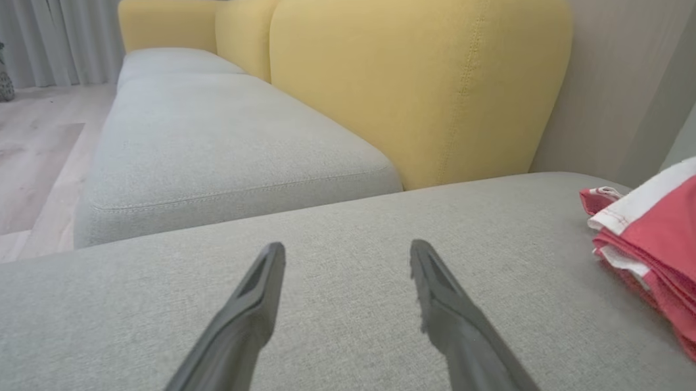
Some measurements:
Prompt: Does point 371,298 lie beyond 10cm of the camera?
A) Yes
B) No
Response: A) Yes

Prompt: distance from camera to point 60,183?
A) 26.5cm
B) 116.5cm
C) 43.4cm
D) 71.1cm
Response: B) 116.5cm

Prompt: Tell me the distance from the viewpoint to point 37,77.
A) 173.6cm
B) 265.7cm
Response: B) 265.7cm

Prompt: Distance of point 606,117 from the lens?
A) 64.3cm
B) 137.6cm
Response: A) 64.3cm

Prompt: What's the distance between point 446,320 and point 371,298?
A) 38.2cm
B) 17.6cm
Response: B) 17.6cm

